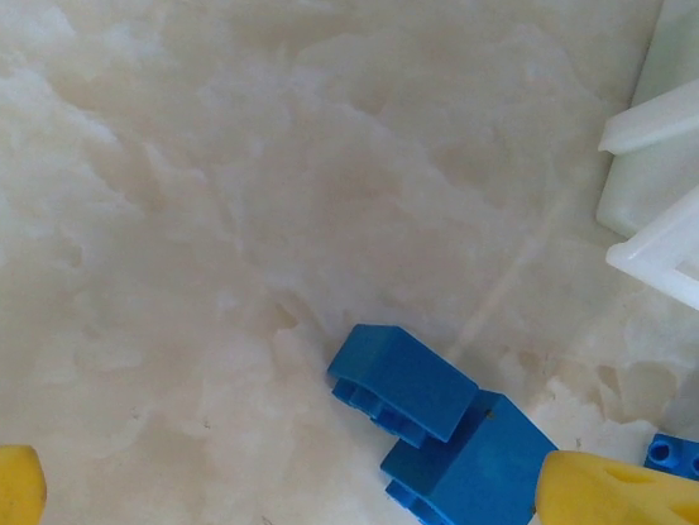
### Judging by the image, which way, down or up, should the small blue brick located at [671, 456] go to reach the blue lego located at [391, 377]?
up

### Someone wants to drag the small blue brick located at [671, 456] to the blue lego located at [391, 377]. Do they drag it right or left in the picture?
left

